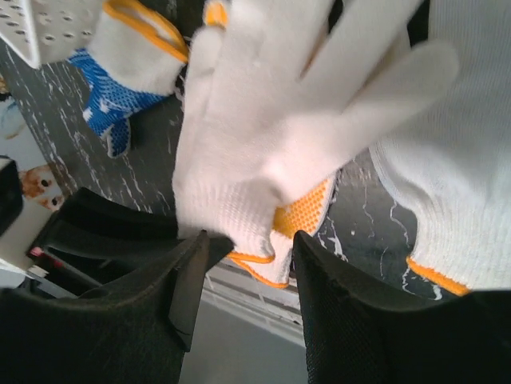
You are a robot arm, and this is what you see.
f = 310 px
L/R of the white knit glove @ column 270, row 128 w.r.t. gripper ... right
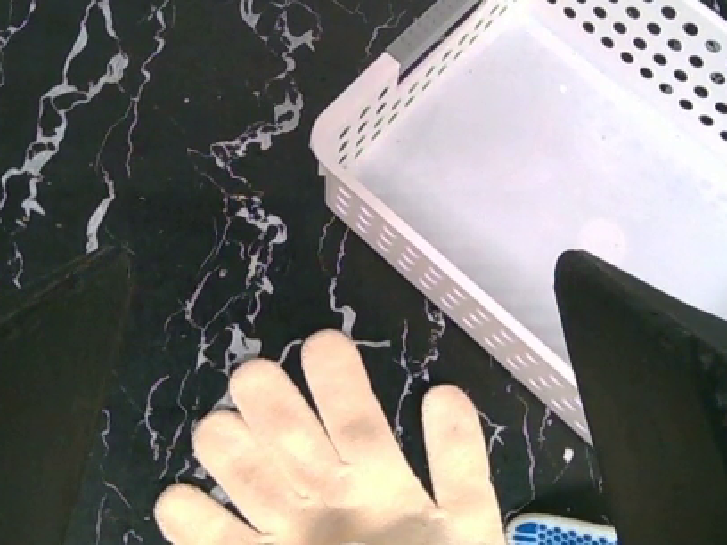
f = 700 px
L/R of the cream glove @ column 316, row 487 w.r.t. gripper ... left
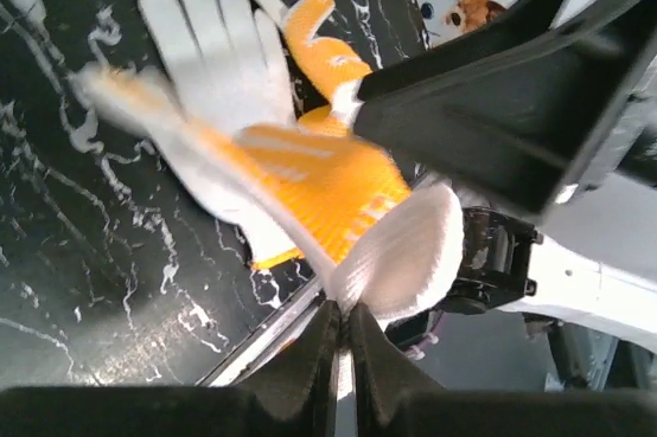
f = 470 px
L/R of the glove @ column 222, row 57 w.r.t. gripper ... left
